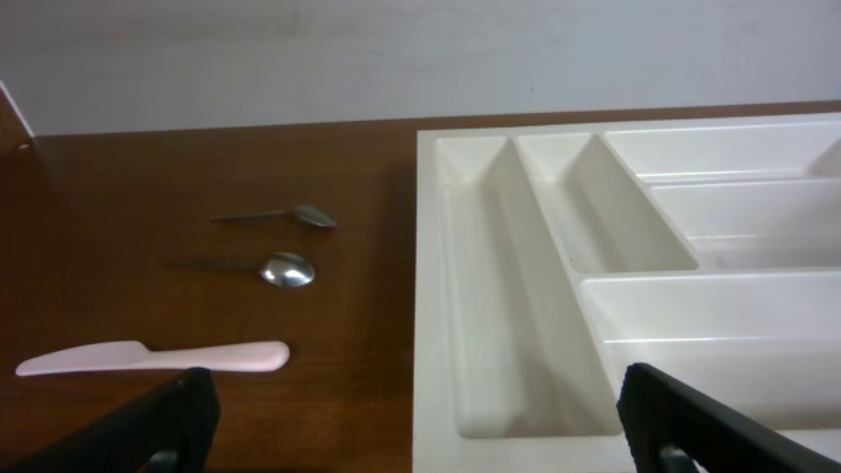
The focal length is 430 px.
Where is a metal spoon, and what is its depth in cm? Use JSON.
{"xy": [287, 271], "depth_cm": 32.7}
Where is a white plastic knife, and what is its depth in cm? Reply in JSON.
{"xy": [114, 355], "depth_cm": 27.9}
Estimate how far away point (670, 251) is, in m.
0.280
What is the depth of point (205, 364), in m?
0.272
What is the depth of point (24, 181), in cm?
48.9
